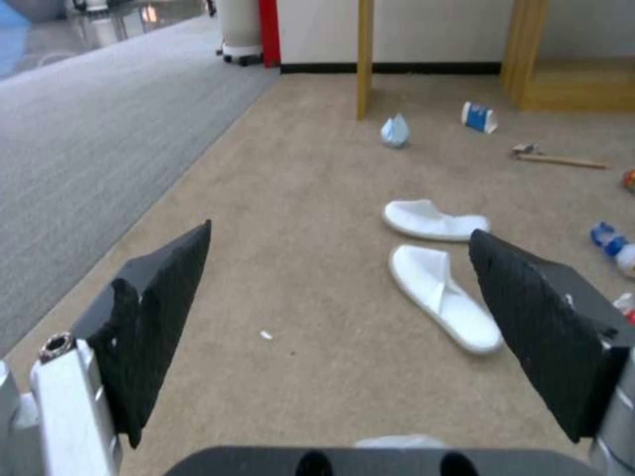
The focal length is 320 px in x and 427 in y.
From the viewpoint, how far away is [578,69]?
4.502 feet

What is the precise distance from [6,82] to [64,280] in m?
2.408

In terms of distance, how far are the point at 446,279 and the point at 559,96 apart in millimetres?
1061

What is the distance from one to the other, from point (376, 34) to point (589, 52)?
103.4 cm

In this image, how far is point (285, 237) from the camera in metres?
0.812

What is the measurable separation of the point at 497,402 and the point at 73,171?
1425 mm

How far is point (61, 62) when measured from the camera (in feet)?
8.739

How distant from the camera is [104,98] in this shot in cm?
183.2

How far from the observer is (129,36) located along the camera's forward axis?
3.542m

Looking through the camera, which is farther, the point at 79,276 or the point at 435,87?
the point at 435,87

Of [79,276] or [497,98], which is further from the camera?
[497,98]

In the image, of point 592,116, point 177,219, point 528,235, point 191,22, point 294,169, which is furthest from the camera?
point 191,22

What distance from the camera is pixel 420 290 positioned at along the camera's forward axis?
625 mm

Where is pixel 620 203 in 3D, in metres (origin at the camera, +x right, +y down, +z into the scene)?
(0.781, -0.069, 0.820)

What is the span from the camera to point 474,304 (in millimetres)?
591

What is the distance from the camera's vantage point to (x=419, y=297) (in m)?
0.617

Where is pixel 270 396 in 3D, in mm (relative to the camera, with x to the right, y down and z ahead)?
(-79, 195, 524)

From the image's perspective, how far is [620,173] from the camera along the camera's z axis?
920mm

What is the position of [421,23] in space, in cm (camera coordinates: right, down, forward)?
(54.3, -85.6, 168.3)

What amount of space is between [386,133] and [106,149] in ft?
3.706

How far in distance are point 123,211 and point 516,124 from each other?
1.385m

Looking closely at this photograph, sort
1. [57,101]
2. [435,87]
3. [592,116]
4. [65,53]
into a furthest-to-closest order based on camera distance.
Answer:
[65,53]
[57,101]
[435,87]
[592,116]

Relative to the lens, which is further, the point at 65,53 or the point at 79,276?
the point at 65,53
